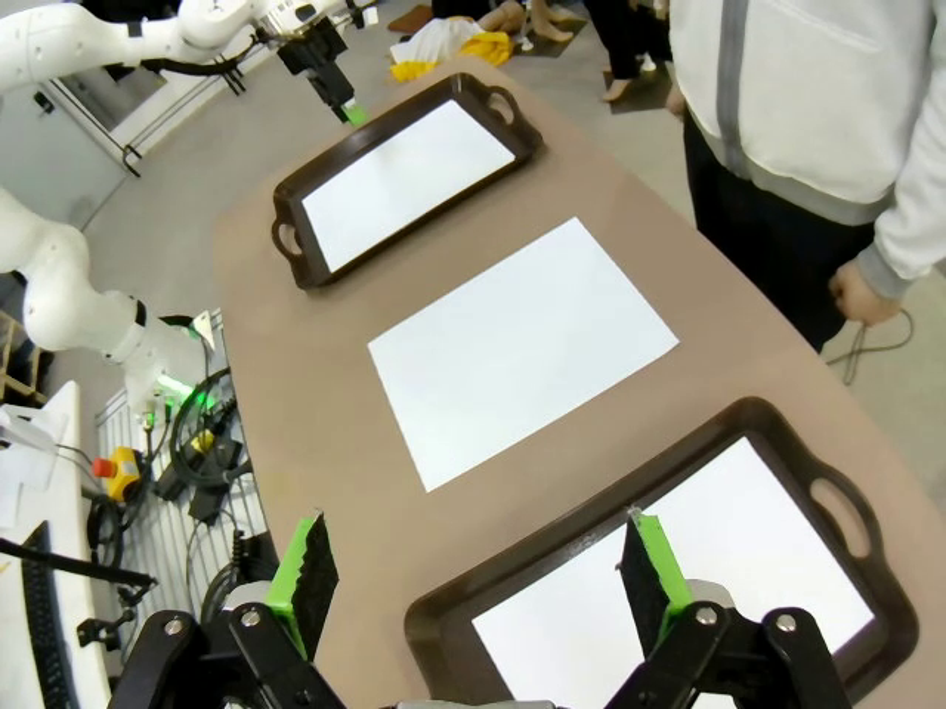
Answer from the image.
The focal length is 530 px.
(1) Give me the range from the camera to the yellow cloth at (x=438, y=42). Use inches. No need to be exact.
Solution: 91
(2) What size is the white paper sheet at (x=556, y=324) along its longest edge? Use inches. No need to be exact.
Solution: 12
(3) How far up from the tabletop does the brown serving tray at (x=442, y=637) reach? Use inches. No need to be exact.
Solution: 1
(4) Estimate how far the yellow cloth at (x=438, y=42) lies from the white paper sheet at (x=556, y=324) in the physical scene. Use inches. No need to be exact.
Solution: 93
